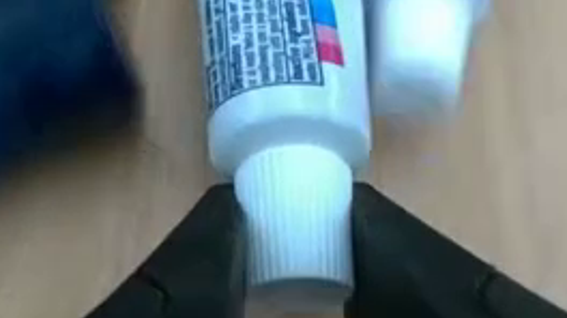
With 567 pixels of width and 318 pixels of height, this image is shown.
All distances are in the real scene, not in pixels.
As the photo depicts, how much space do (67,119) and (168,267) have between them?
0.041m

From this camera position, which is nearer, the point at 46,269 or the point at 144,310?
the point at 144,310

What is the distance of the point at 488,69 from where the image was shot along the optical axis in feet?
0.456

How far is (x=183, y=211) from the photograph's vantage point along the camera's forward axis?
0.396 ft

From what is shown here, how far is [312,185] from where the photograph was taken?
0.095 m

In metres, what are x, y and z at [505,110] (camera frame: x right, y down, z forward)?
(0.042, -0.009, 0.135)

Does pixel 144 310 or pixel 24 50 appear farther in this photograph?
pixel 24 50

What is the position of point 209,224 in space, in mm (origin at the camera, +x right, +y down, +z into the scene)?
(-10, 8, 89)

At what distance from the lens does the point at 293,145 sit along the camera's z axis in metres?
0.098

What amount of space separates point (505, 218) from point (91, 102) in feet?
0.243

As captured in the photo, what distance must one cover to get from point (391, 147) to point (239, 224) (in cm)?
4.8

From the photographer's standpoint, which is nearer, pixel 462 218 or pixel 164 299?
pixel 164 299

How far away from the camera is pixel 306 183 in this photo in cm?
9.5

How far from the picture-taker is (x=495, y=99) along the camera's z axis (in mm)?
136

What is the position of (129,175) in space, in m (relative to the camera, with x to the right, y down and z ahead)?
(-0.027, 0.003, 0.122)

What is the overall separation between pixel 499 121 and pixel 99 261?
7.7 centimetres

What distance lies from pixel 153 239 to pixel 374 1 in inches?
2.25

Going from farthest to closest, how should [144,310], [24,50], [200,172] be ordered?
[200,172] > [24,50] > [144,310]

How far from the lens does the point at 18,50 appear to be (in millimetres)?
101

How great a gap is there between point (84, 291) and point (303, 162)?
0.145 feet

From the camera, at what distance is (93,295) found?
0.113 metres

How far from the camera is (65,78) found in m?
0.103

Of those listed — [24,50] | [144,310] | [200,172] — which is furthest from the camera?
[200,172]
